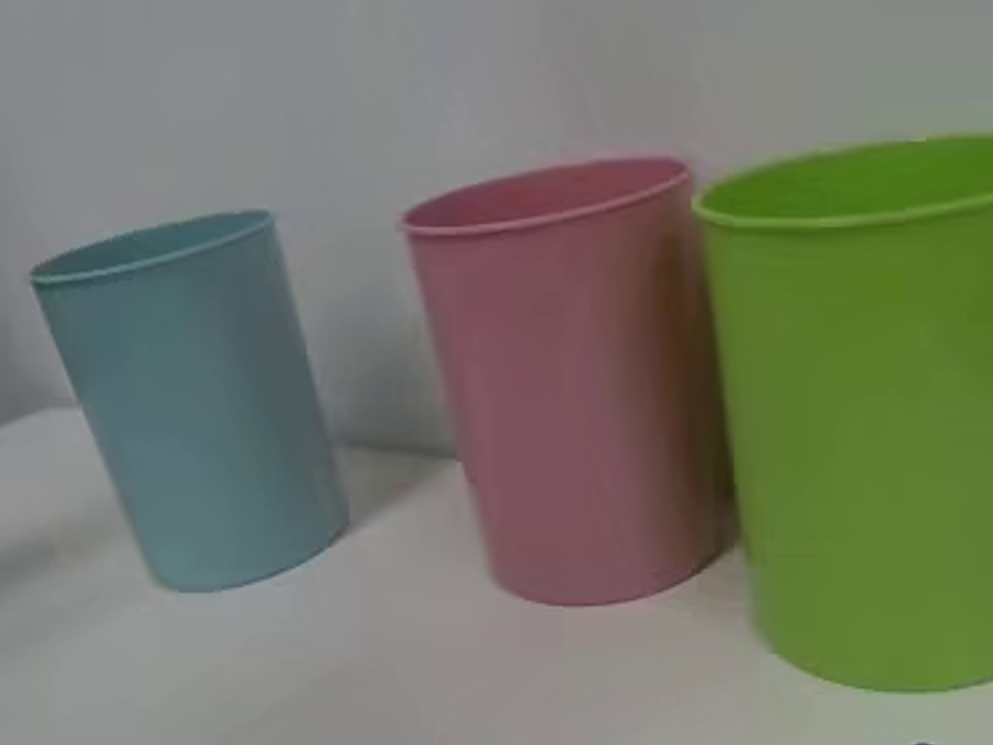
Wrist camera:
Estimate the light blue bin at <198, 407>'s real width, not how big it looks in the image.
Approximately 5.5 inches.
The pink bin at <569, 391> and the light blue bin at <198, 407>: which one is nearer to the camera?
the pink bin
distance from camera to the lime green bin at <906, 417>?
The camera is 16.0 inches from the lime green bin at <906, 417>.
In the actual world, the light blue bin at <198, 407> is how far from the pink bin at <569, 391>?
It comes to 9.5 inches.
